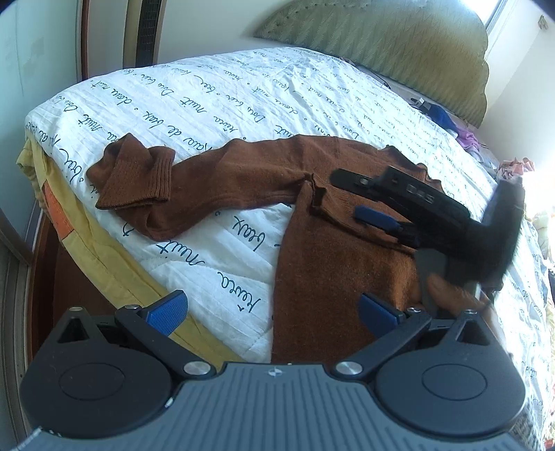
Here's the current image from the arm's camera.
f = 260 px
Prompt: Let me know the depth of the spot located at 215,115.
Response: 13.4 inches

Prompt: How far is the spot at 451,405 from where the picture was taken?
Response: 1.5 inches

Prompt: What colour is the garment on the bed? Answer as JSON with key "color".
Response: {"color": "brown"}

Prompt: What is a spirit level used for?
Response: Checking if a surface is level

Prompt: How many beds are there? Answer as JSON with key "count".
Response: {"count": 1}

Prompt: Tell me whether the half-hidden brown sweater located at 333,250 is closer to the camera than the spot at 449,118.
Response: Yes

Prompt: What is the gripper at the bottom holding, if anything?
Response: Its jaws look open and it isn't clearly holding anything.

